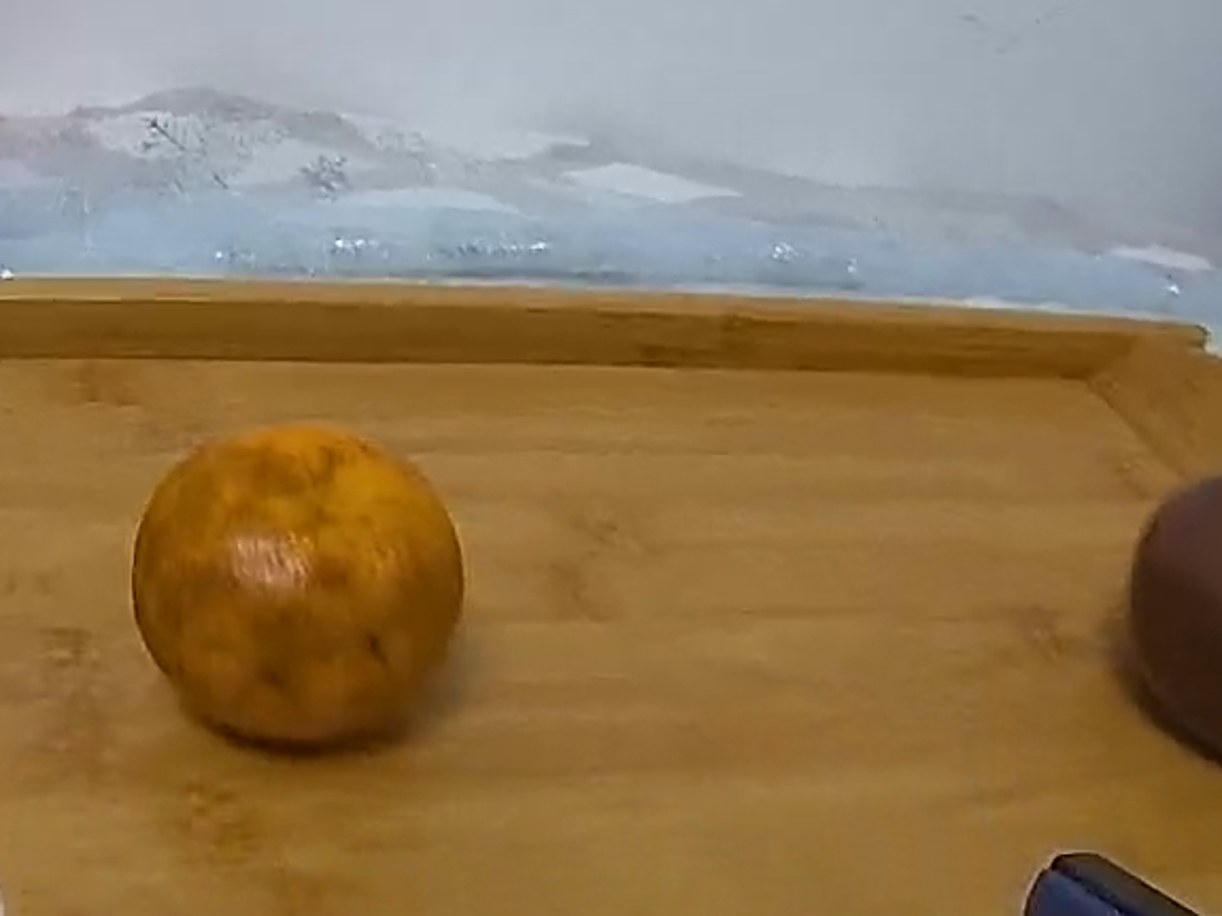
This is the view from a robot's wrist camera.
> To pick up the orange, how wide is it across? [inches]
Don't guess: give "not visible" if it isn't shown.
2.1
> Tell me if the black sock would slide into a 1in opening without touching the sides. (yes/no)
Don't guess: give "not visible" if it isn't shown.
not visible
